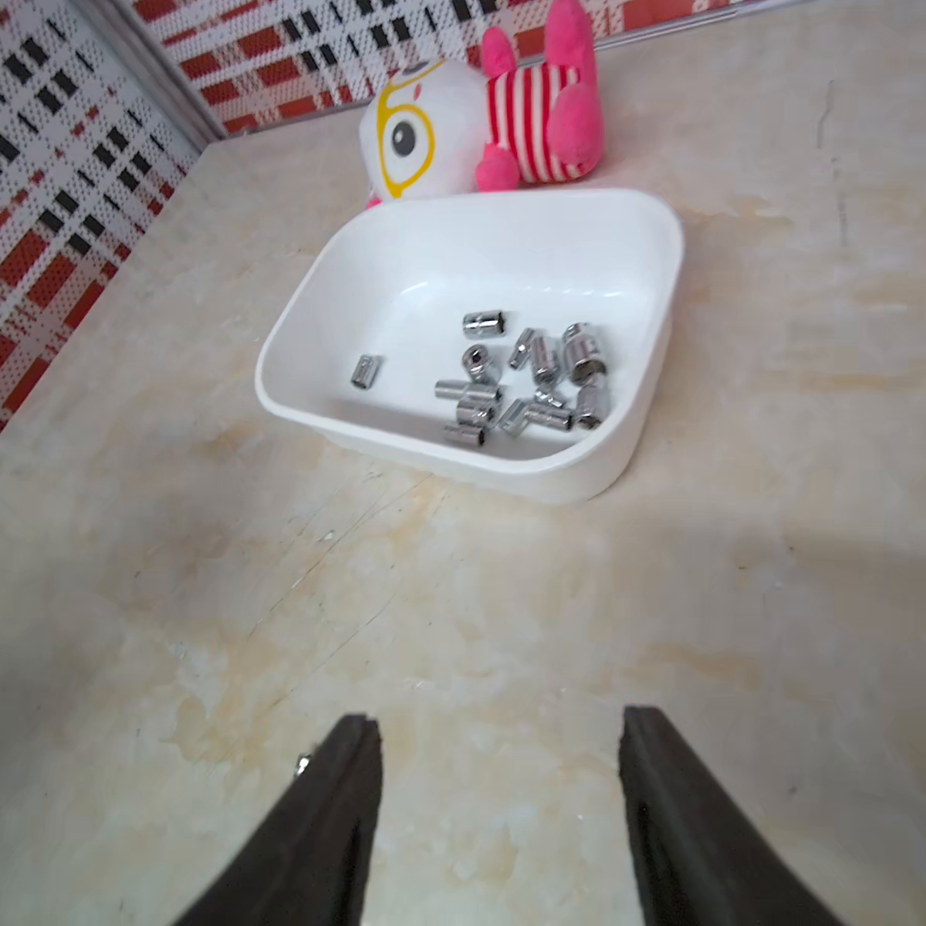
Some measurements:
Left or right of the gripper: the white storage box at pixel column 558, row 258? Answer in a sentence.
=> In the photo, the white storage box is found to the right of the gripper.
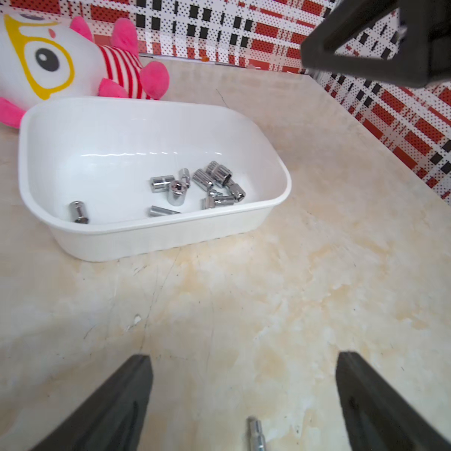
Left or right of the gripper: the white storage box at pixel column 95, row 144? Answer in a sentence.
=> In the photo, the white storage box is found to the left of the gripper.
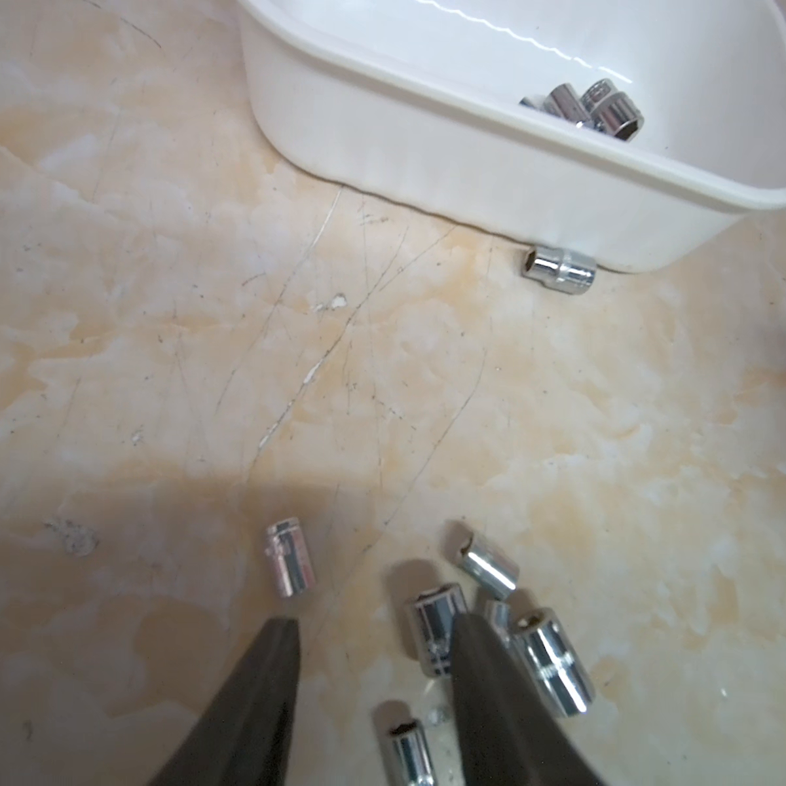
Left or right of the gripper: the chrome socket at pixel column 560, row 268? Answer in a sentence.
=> In the photo, the chrome socket at pixel column 560, row 268 is found to the right of the gripper.
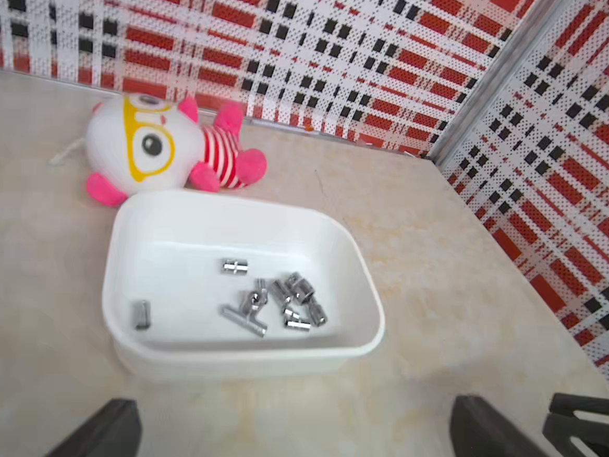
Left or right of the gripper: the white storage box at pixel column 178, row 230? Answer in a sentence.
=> In the photo, the white storage box is found to the left of the gripper.
